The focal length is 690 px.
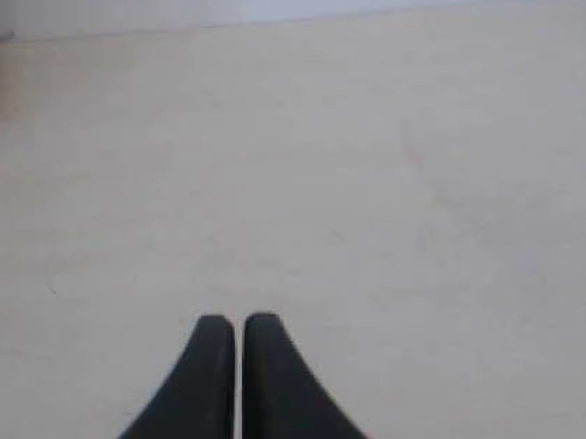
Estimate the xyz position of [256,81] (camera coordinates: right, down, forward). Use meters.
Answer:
(-0.031, -0.117, 0.576)

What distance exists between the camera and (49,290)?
383 mm

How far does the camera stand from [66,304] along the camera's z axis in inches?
14.71

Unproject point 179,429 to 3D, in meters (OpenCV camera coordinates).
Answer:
(-0.013, 0.024, 0.080)

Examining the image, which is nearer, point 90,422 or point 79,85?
point 90,422

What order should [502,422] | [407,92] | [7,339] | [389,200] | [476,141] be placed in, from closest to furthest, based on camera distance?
[502,422], [7,339], [389,200], [476,141], [407,92]

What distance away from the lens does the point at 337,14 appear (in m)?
0.671

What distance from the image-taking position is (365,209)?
43.2 cm

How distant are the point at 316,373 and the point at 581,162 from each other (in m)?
0.244

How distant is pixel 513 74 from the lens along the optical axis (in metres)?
0.563

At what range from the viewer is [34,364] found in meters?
0.342

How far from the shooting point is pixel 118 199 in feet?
1.472

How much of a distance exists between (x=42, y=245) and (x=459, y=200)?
0.844ft

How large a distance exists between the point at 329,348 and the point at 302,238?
0.282ft

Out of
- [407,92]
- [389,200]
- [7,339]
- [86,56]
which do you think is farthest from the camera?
[86,56]

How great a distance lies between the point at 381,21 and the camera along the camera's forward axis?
26.05 inches

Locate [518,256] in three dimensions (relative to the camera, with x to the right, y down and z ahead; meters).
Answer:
(0.123, 0.020, 0.393)

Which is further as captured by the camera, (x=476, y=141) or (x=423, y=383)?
(x=476, y=141)

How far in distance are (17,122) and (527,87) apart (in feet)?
1.323

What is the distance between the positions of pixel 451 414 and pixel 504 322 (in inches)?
2.52

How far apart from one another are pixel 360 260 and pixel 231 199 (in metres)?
0.099

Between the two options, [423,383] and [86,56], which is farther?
[86,56]

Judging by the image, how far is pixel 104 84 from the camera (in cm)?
58.4
